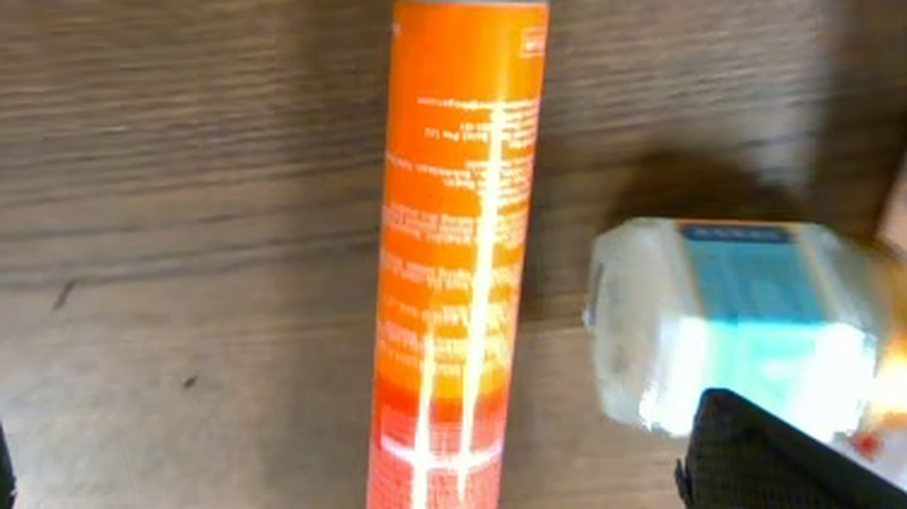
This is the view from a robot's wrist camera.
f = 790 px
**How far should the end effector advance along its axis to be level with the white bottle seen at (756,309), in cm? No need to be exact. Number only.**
4

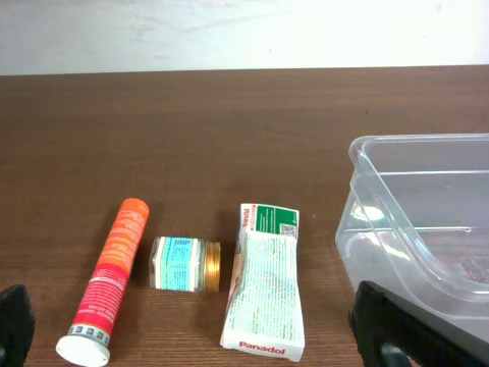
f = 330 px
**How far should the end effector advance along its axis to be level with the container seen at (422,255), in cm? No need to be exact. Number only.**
8

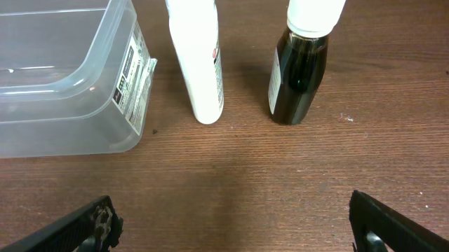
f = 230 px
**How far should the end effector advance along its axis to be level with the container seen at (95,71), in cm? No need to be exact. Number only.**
5

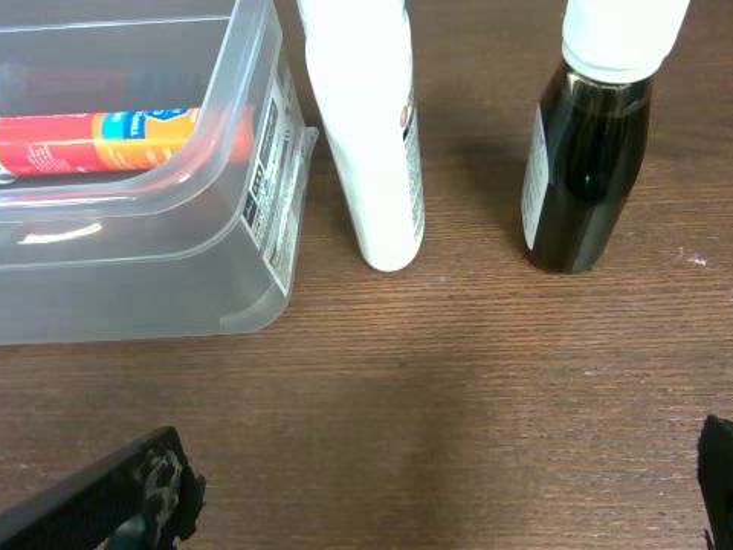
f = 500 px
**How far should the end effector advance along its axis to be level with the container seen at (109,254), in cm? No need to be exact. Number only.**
6

